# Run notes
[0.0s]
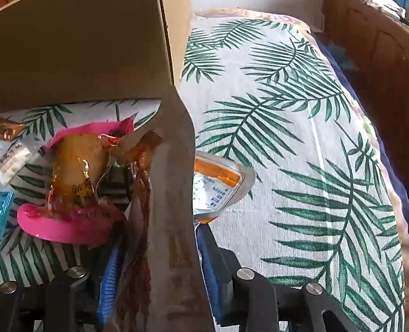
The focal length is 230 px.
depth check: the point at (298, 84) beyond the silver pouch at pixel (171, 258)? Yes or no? yes
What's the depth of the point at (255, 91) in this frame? about 21.3 centimetres
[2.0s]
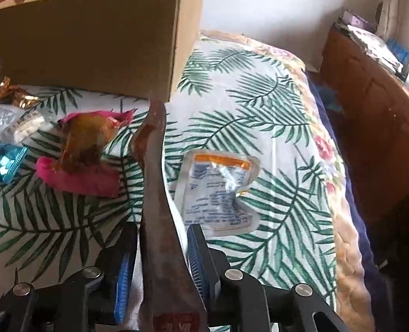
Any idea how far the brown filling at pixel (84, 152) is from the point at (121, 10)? about 13.8 centimetres
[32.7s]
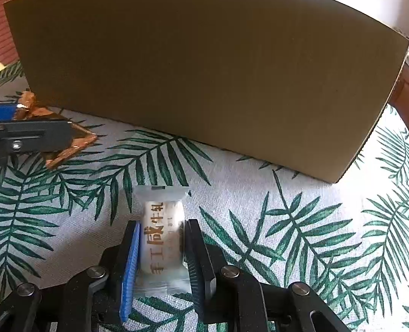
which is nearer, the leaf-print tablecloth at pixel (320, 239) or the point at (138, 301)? the point at (138, 301)
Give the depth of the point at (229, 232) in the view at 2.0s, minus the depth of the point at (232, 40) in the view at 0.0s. -11.6 centimetres
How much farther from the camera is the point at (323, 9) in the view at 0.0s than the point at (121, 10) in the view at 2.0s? 134.0 centimetres
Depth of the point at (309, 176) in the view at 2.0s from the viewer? about 22.7 centimetres
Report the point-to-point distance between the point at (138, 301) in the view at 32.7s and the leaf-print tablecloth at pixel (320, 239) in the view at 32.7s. about 11.6 centimetres
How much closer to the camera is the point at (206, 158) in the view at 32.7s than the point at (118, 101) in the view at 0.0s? 3.5 centimetres
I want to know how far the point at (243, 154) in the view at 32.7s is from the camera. about 17.7 centimetres
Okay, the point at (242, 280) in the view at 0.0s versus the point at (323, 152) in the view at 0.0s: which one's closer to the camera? the point at (242, 280) in the view at 0.0s
